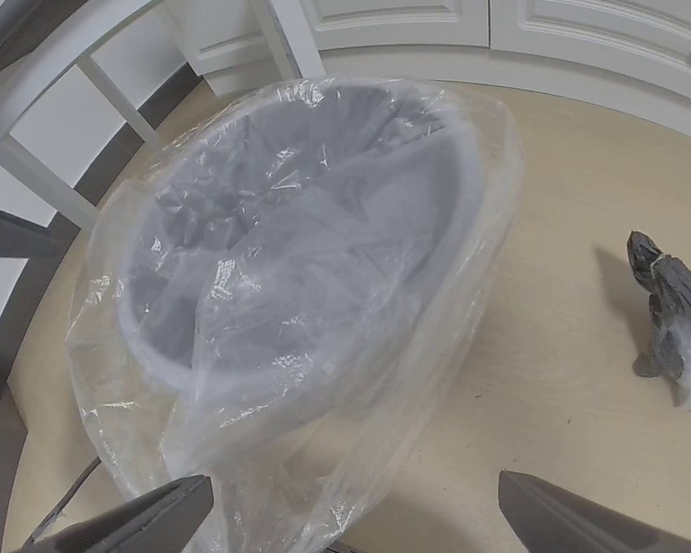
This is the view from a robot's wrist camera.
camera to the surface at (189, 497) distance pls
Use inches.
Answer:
2.6
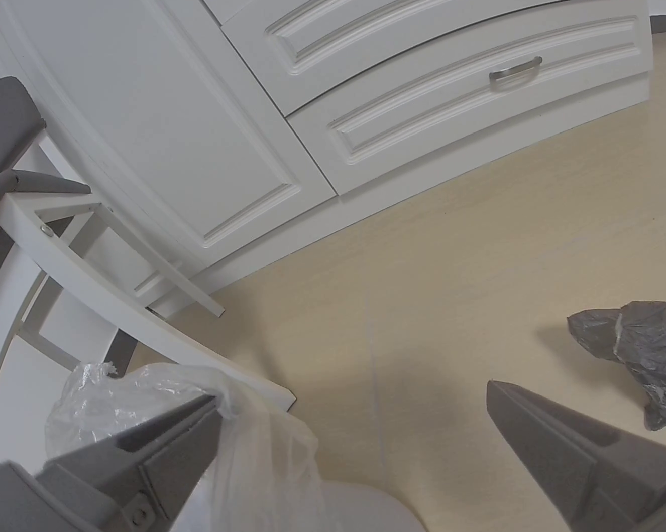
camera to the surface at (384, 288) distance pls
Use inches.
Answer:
16.2
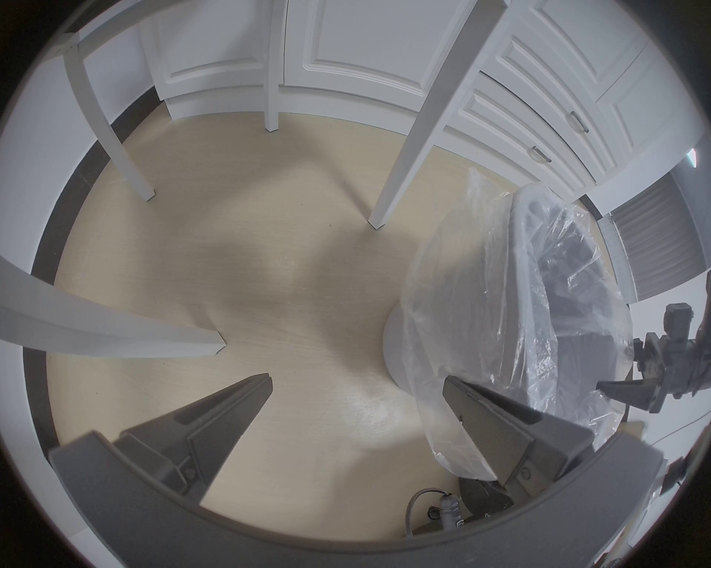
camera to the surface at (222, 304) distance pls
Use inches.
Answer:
9.9
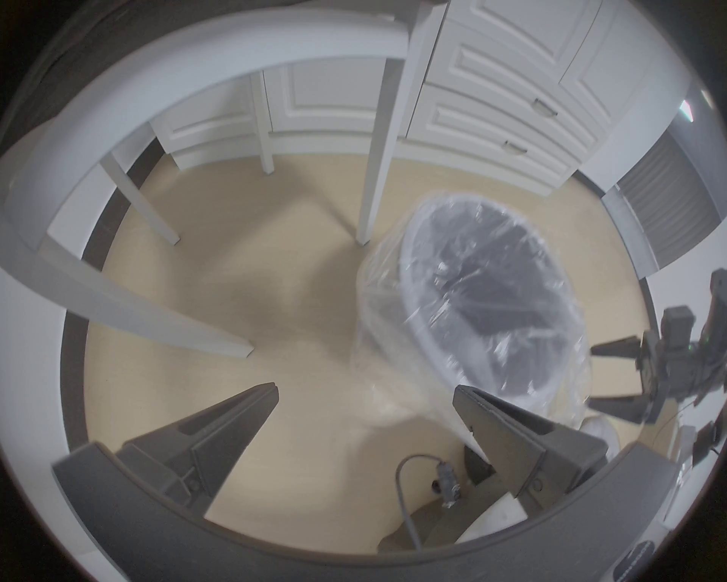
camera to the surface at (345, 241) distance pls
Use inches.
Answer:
17.4
